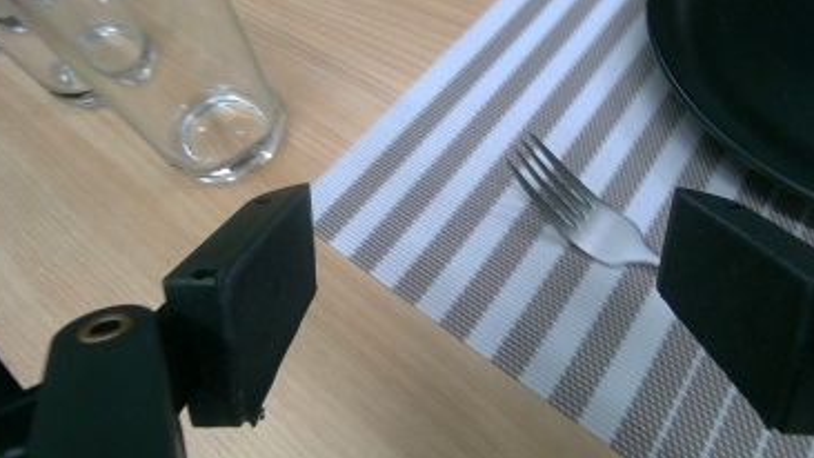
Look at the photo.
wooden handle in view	No
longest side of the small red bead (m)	Small red bead not visible
